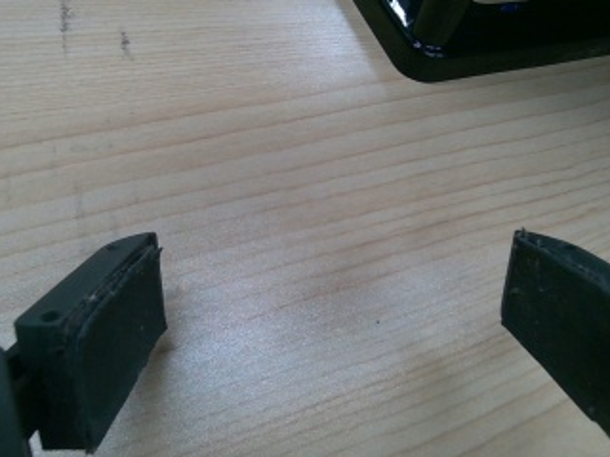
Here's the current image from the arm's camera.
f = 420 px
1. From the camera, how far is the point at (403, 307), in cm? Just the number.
12.3
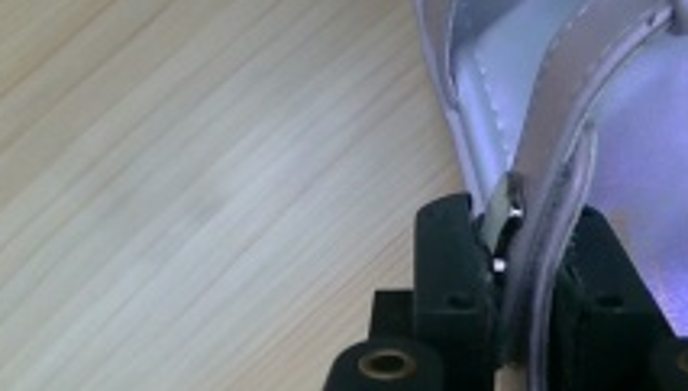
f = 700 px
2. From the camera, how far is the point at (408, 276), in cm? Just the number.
18.9
